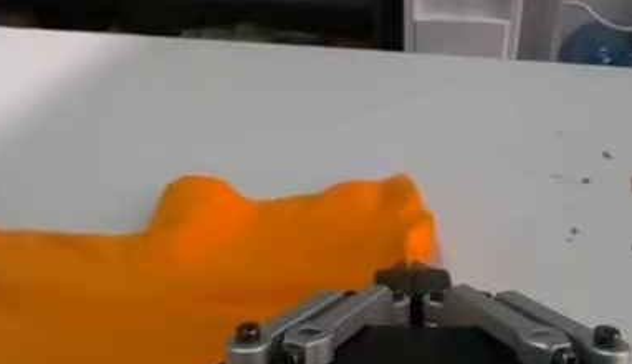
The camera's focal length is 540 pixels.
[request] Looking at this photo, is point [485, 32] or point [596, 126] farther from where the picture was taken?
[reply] point [485, 32]
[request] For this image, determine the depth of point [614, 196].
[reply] 28.6 cm
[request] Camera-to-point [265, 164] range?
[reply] 34.4 cm
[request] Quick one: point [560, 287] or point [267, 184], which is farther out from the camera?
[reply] point [267, 184]
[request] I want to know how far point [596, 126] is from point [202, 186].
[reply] 25.3 cm
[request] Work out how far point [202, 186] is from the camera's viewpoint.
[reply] 30.9 cm
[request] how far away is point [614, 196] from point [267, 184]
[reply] 20.0 cm
